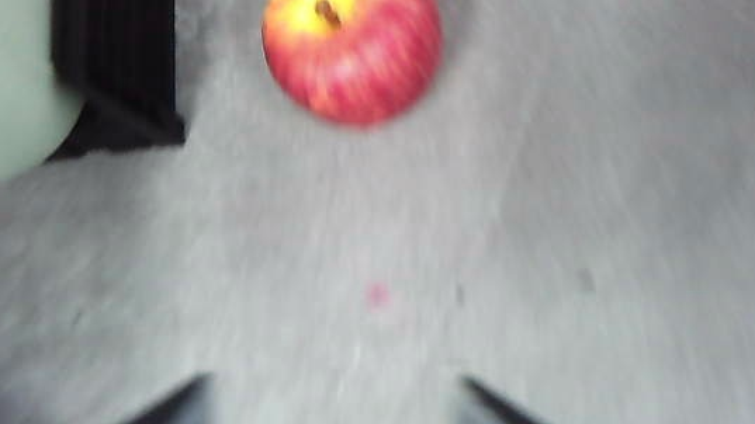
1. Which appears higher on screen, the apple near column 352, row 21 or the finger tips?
The apple near column 352, row 21
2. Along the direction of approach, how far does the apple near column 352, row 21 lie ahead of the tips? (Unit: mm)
~142 mm
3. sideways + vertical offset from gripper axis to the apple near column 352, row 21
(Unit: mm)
6 mm to the right, 72 mm up
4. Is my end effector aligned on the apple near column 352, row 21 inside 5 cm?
Nope
